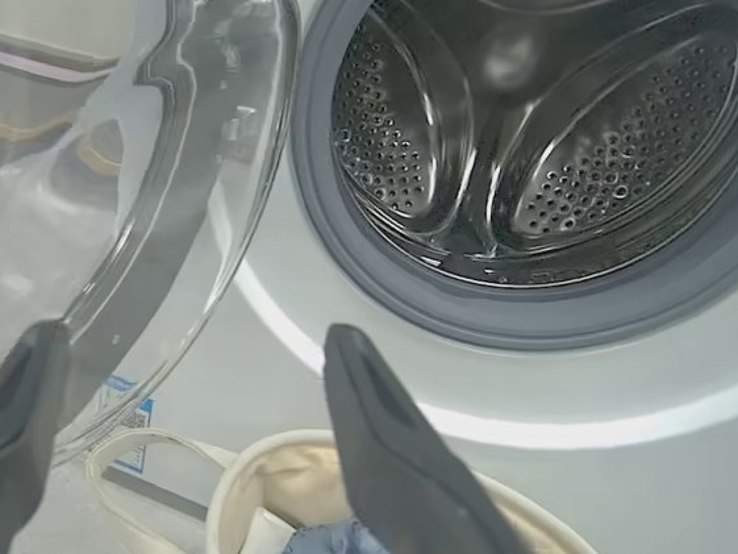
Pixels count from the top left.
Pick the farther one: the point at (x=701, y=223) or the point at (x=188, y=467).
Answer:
Of the point at (x=701, y=223) and the point at (x=188, y=467), the one farther from the camera is the point at (x=188, y=467).
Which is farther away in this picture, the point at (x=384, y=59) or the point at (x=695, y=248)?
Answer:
Between the point at (x=695, y=248) and the point at (x=384, y=59), the one that lies farther from the camera is the point at (x=384, y=59).
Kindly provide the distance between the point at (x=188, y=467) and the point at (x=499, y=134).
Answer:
From the point at (x=188, y=467) to the point at (x=499, y=134) it is 51.9 cm.
